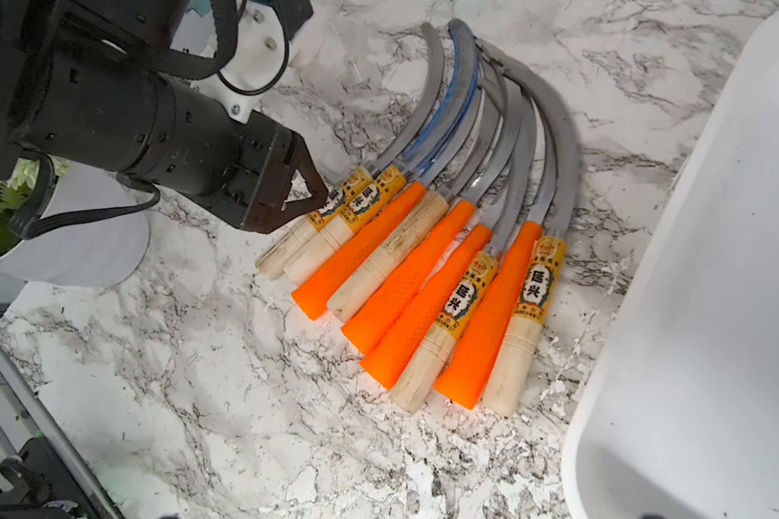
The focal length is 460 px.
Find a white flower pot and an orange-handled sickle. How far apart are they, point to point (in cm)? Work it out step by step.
White flower pot: pixel (79, 255), depth ≈ 40.9 cm
Orange-handled sickle: pixel (395, 349), depth ≈ 35.6 cm
Gap across the image ≈ 28.9 cm
Depth gap = 40.9 - 35.6 = 5.3 cm
Distance = sqrt(gap across the image^2 + depth gap^2) = sqrt(28.9^2 + 5.3^2) = 29.4 cm
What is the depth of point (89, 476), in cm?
41.7
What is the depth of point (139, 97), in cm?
20.4
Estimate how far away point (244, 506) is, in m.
0.37
